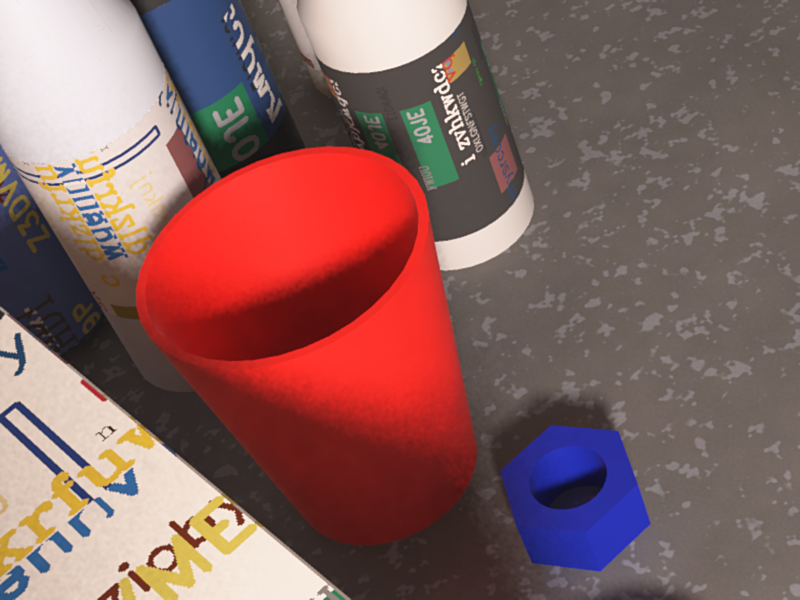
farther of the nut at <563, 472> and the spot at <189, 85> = spot at <189, 85>
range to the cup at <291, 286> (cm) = 55
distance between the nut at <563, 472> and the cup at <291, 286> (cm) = 11
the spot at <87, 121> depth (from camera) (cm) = 53
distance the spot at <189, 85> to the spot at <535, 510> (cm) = 21
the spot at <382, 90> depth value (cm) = 56
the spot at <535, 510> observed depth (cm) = 50
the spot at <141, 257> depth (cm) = 57
